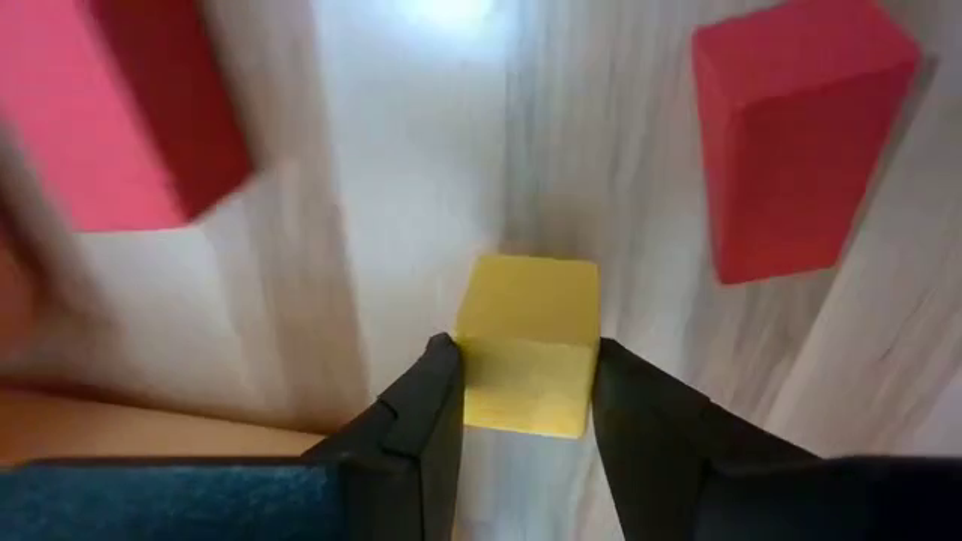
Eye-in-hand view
**Question:** What's the minimum gripper opening that fits around the block at pixel column 526, row 332 in centimeters?
**Answer:** 2.8cm

**Question:** How long is the block at pixel column 526, row 332 in reality in centimeters?
**Answer:** 4.1cm

